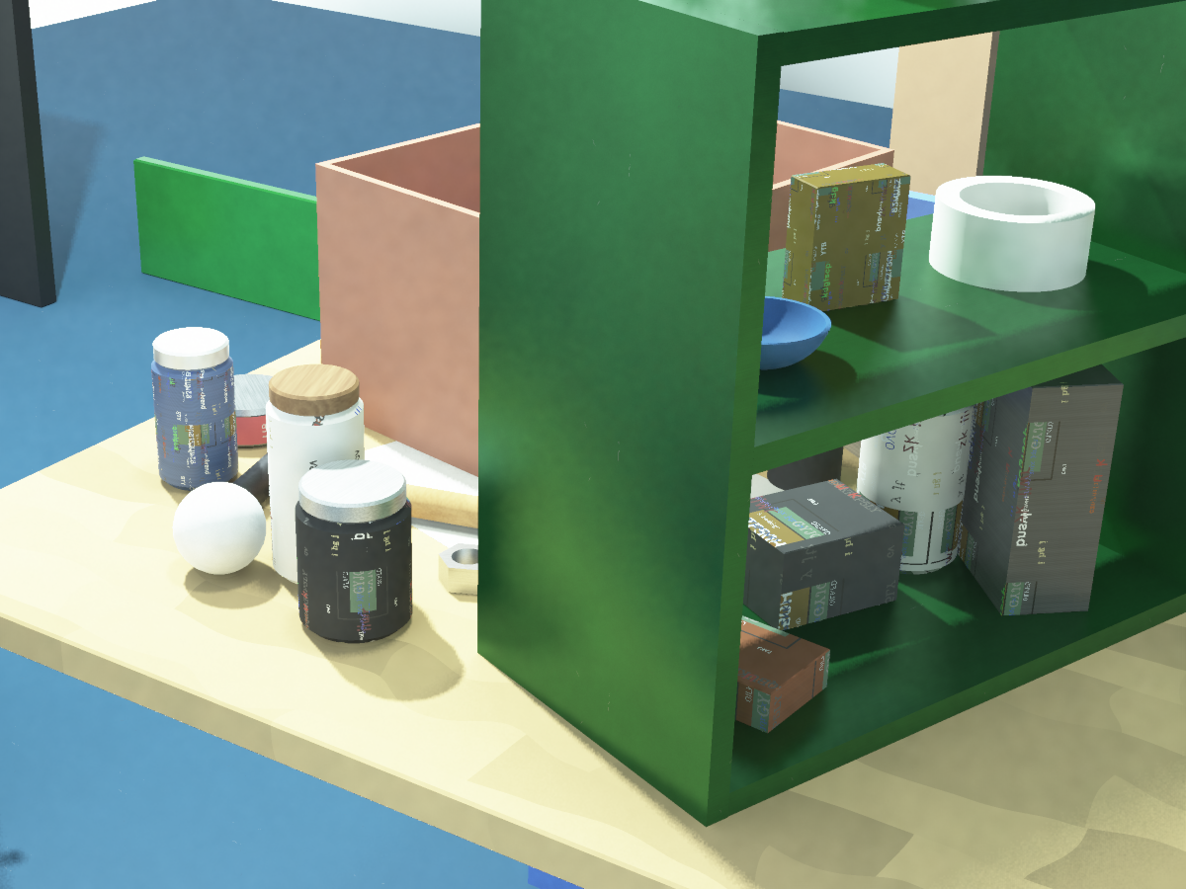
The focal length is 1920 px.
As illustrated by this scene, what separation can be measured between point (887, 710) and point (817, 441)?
0.238 m

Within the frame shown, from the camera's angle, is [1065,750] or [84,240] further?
[84,240]

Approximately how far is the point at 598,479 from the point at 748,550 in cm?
21.9

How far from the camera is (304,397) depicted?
1.322m

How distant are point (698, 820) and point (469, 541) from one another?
382 mm

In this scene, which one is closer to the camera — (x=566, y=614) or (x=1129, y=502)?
(x=566, y=614)

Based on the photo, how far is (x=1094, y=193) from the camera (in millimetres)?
1374

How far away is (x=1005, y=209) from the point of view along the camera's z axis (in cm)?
135.5

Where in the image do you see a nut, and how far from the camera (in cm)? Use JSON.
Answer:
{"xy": [459, 568], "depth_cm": 137.4}

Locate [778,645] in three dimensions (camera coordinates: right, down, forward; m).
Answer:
(0.120, 0.130, 1.239)

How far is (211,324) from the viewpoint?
429.2 cm

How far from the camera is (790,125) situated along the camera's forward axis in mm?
1735

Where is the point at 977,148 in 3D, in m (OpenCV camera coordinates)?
(0.581, -0.447, 2.900)

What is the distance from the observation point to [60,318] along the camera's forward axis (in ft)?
14.100

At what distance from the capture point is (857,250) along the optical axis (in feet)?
4.038

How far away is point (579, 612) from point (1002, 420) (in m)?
0.341

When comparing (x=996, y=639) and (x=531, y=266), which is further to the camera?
(x=996, y=639)

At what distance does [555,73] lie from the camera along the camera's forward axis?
1.082 metres
